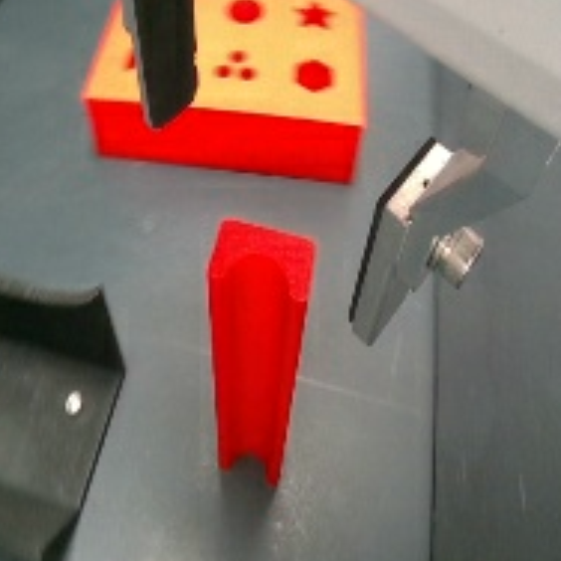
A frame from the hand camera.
distance from camera to the spot at <395, 538>? approximately 28.2cm
Looking at this photo, is the spot at <389, 171> or the spot at <144, 281> farther from where the picture was taken? the spot at <389, 171>
What's the as-the-crow-flies distance from the spot at <395, 538> to the spot at <389, 171>? approximately 23.7cm
Please determine whether the spot at <252, 398> is closer to the camera than the spot at <111, 132>. yes
distance from camera to the spot at <293, 335>? approximately 18.4cm
Roughly how far is the spot at <252, 398> from the spot at <111, 132> in the actual scene? approximately 24.3cm
depth from camera for the spot at <31, 91> approximately 44.4cm
